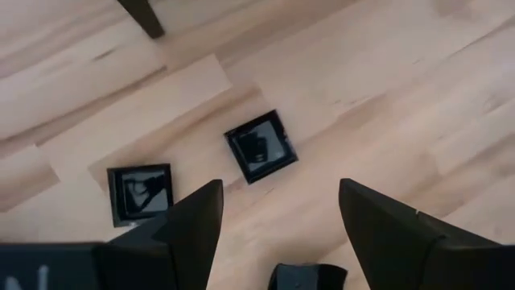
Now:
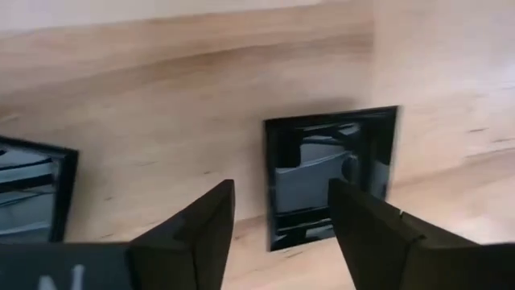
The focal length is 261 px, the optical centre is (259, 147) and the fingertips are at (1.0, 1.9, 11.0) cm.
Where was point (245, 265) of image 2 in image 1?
[243, 205]
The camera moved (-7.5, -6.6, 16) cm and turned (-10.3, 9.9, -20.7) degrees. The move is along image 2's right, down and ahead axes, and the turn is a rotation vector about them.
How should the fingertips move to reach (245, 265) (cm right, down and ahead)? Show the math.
Match in image 1: (243, 205)
Lens distortion: small
Corrected for the turn = (243, 205) rotated by (10.3, -9.9, 20.7) degrees = (187, 141)
Parallax in y = 141 - 265 = -124 px
Pixels from centre = 141 - 147 = -6 px
Depth = (focal length × move down - pixels from centre × move ahead) / parallax = (261 × (-6.6) - (-6) × 16) / (-124) = (-1722.6 - (-96)) / (-124) = -1626.6 / (-124) = 13.1 cm
Right of the camera = (x - centre x) × depth / focal length = (245 - 259) × 13.1 / 261 = -0.7 cm
Down from the camera = (y - centre y) × depth / focal length = (265 - 147) × 13.1 / 261 = 5.9 cm
From the fingertips = (right, down, depth) - fingertips = (-0.7, 5.9, 13.1) - (1.0, 1.9, 11.0) = (-1.7, 4.0, 2.1) cm
Would closing now pinch that exact spot? no
